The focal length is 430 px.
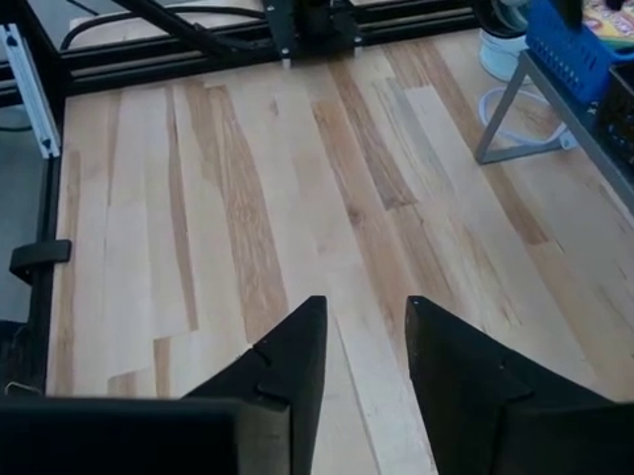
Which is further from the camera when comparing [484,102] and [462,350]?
[484,102]

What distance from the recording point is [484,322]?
0.419 metres

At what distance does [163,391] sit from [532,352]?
0.349 meters

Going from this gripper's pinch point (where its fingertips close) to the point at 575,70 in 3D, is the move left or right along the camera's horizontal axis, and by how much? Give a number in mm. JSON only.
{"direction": "right", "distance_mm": 197}

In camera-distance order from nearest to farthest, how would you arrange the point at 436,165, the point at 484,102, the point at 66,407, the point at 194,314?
the point at 66,407, the point at 194,314, the point at 436,165, the point at 484,102

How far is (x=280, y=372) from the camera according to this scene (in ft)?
0.212

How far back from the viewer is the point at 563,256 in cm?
45.5

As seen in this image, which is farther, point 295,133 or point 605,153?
point 295,133

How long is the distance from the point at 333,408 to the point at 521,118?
43.8 centimetres

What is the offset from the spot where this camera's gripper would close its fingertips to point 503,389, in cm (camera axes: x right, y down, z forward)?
(1.3, 0.2, -5.0)

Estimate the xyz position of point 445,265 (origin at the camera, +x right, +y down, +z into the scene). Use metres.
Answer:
(0.137, 0.030, 0.452)

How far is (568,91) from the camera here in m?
0.359

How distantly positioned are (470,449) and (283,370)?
3.2 centimetres

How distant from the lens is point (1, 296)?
1363mm

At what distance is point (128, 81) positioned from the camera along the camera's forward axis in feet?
1.975

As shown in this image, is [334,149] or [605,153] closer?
[605,153]

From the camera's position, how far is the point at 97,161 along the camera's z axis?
536 mm

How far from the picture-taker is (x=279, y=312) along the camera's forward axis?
42.9 cm

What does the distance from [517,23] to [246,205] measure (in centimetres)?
39.7

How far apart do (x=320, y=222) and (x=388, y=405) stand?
0.675ft

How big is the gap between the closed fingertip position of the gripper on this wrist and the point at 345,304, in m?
0.327

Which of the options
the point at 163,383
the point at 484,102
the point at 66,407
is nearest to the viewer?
the point at 66,407

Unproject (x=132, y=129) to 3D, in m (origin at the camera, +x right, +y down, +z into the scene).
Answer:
(-0.241, -0.141, 0.563)

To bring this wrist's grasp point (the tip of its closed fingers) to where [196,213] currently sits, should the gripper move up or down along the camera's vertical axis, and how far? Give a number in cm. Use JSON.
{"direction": "up", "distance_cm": 4.7}

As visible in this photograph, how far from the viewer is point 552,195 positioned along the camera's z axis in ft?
1.627

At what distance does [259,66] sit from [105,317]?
0.402 m

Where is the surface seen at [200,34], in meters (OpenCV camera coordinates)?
(-0.156, -0.271, 0.575)
